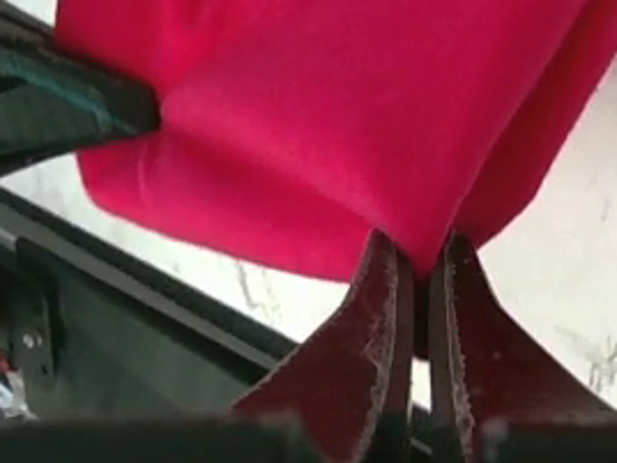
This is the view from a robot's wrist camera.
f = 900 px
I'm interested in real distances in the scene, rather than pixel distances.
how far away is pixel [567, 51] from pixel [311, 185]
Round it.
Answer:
About 2 in.
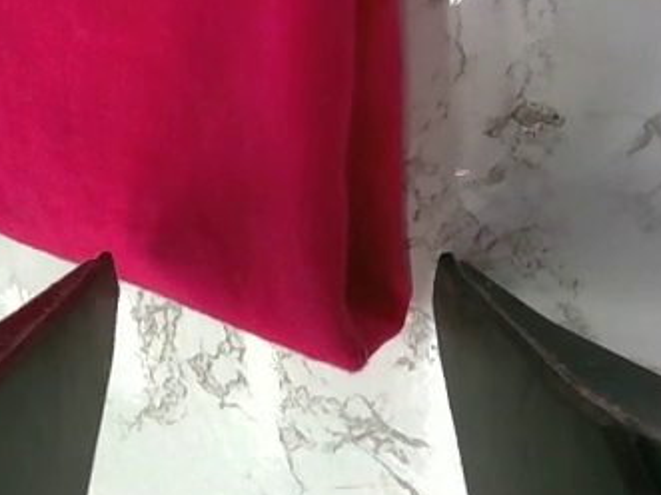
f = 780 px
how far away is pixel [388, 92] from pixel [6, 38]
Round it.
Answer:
About 3 in.
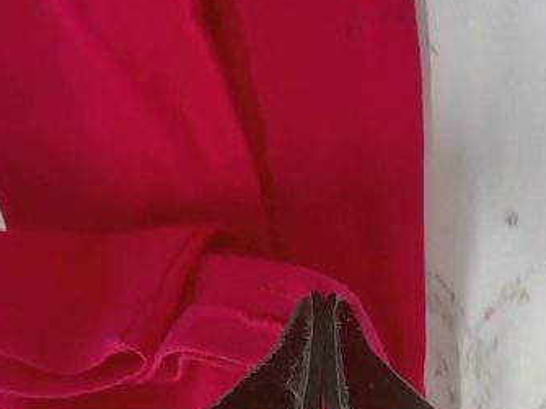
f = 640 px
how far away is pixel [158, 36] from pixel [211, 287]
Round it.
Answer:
About 4 in.
